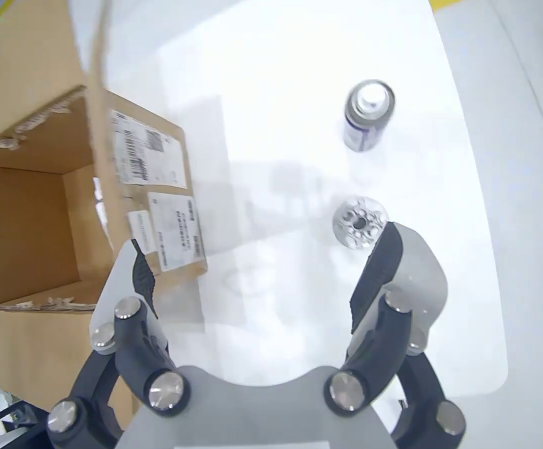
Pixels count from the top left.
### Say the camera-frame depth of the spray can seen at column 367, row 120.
around 0.221 m

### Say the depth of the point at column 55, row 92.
around 0.234 m

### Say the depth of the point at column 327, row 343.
around 0.343 m

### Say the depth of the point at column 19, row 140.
around 0.291 m

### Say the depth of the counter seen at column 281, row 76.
around 0.328 m

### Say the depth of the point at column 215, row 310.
around 0.387 m

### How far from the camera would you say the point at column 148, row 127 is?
around 0.297 m

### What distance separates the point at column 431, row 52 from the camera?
around 0.276 m

